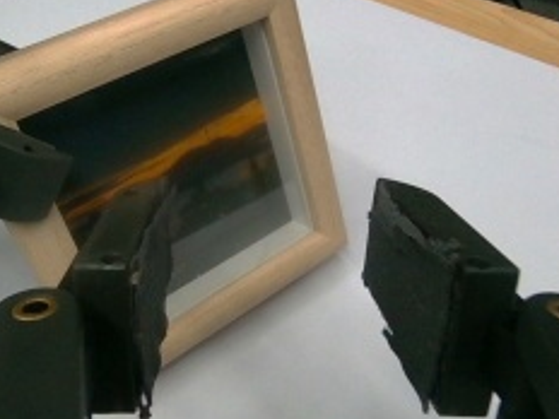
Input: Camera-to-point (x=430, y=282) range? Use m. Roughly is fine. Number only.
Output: 0.08
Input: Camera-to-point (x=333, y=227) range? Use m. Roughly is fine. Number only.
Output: 0.23
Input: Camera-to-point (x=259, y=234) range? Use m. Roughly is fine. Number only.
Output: 0.22
